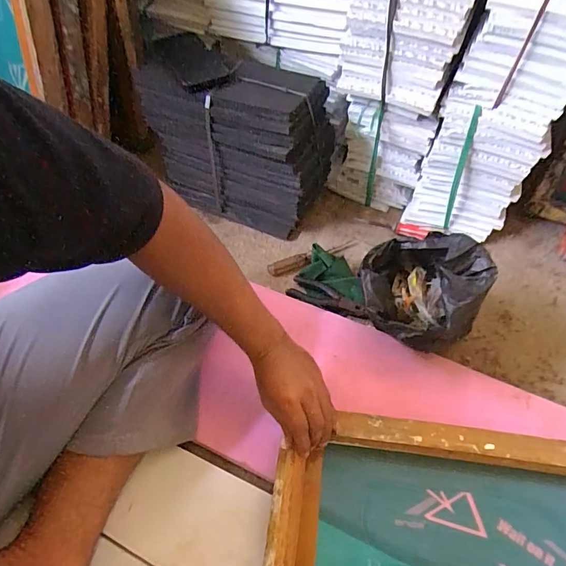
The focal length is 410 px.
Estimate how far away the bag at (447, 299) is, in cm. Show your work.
Endpoints: (358, 274), (497, 274)
Physical size ≈ 21.2 cm
Apparent size = 497 - 358 = 139 px
Depth = focal length * physical size / apparent size = 410 * 21.2 / 139 = 62.5 cm
